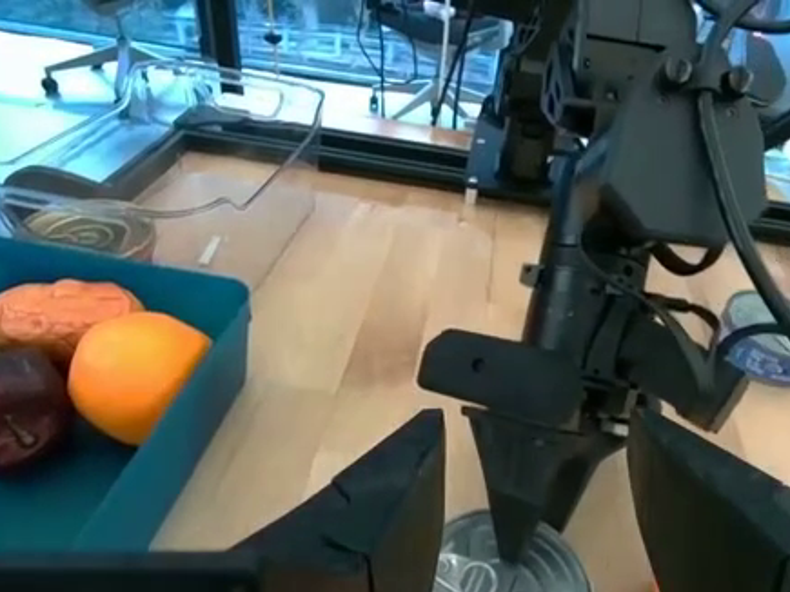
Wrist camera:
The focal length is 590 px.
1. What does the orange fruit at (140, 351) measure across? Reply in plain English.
The real-world width of the orange fruit at (140, 351) is close to 60mm.
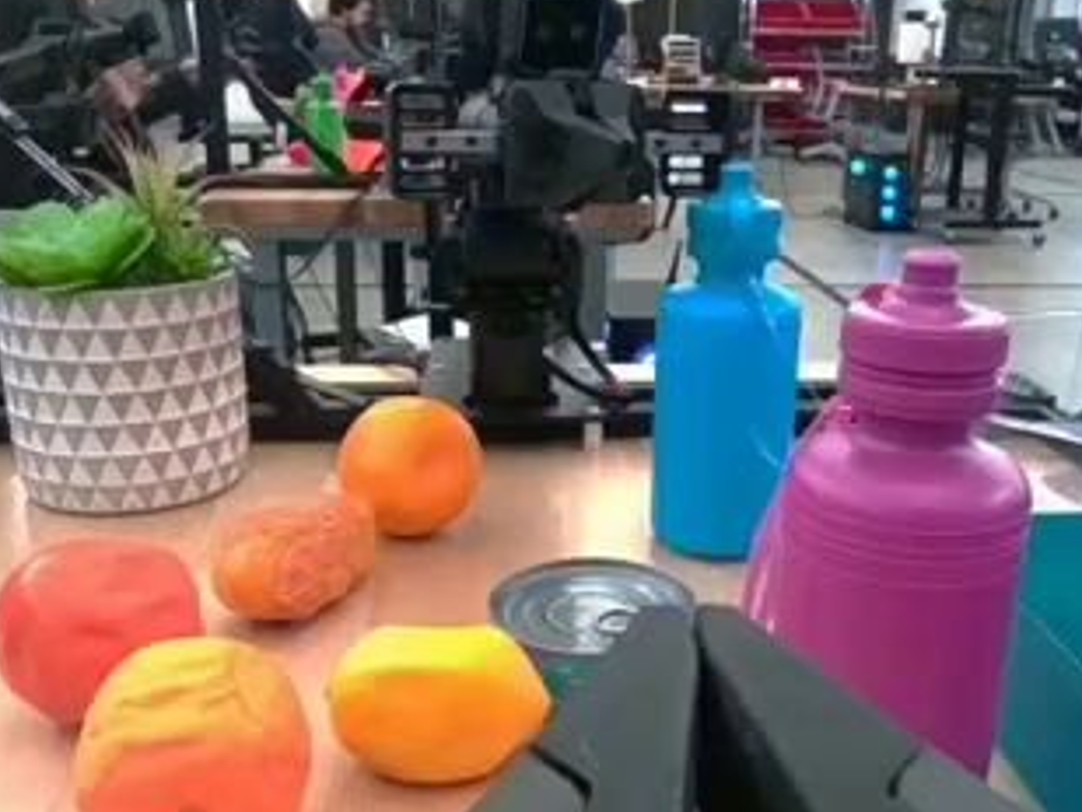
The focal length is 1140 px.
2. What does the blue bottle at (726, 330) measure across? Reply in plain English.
The real-world width of the blue bottle at (726, 330) is close to 69mm.
